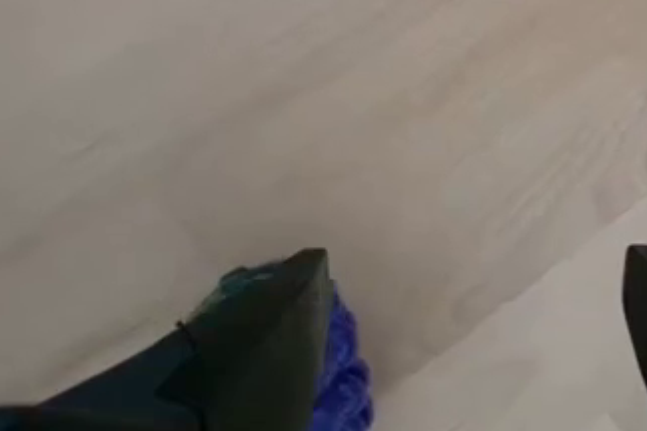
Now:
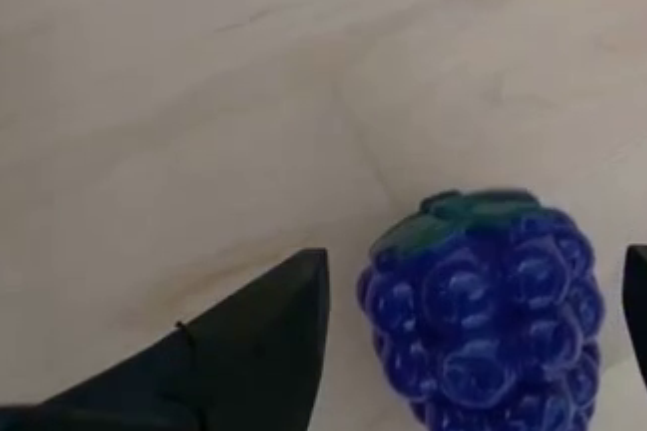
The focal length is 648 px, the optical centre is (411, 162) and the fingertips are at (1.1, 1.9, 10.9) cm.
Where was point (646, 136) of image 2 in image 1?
[419, 189]
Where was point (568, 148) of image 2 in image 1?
[357, 209]
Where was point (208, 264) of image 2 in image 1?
[73, 349]
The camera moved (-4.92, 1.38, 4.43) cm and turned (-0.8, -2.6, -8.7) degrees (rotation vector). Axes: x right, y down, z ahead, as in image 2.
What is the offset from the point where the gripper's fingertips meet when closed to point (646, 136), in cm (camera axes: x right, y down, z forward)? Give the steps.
In image 1: (419, 189)
Lens distortion: small
With the camera's turn undone = (419, 189) rotated by (0.8, 2.6, 8.7) degrees = (445, 183)
Disparity in x = 445 − 646 = -201 px
Pixels from centre = 445 − 411 = 34 px
Depth = (focal length × move right − pixels from centre × move ahead) / disparity = (648 × (-4.92) − 34 × 4.43) / (-201) = (-3188.16 − 150.62) / (-201) = -3338.78 / (-201) = 16.6 cm
Right of the camera = (x − centre x) × depth / focal length = (646 − 411) × 16.6 / 648 = 6.0 cm
Down from the camera = (y − centre y) × depth / focal length = (136 − 162) × 16.6 / 648 = -0.7 cm
Offset = (right, down, depth) − fingertips = (6.0, -0.7, 16.6) − (1.1, 1.9, 10.9) = (4.9, -2.6, 5.7) cm
Between the fingers? no
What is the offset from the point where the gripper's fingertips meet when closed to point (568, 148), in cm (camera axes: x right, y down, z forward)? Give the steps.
In image 1: (357, 209)
Lens distortion: small
With the camera's turn undone = (357, 209) rotated by (0.8, 2.6, 8.7) degrees = (381, 193)
Disparity in x = 381 − 568 = -187 px
Pixels from centre = 381 − 411 = -30 px
Depth = (focal length × move right − pixels from centre × move ahead) / disparity = (648 × (-4.92) − (-30) × 4.43) / (-187) = (-3188.16 − (-132.9)) / (-187) = -3055.26 / (-187) = 16.3 cm
Right of the camera = (x − centre x) × depth / focal length = (568 − 411) × 16.3 / 648 = 3.9 cm
Down from the camera = (y − centre y) × depth / focal length = (148 − 162) × 16.3 / 648 = -0.4 cm
Offset = (right, down, depth) − fingertips = (3.9, -0.4, 16.3) − (1.1, 1.9, 10.9) = (2.8, -2.3, 5.4) cm
Between the fingers? no
